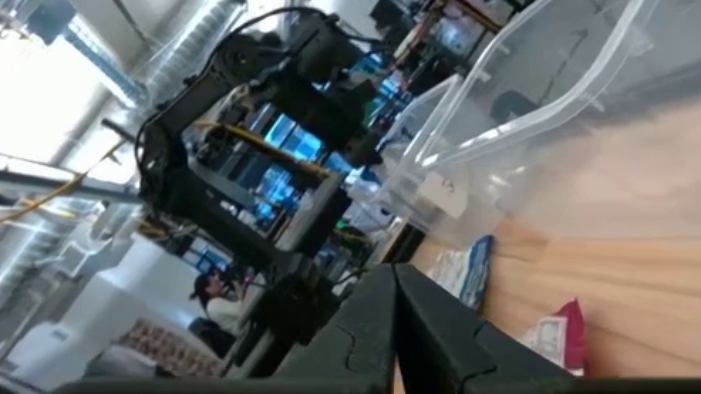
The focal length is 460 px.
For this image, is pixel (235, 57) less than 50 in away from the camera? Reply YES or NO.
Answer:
YES
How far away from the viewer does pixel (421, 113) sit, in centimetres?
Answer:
72
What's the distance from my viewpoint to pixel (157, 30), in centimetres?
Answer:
445
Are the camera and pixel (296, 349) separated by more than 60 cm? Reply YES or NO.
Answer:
YES
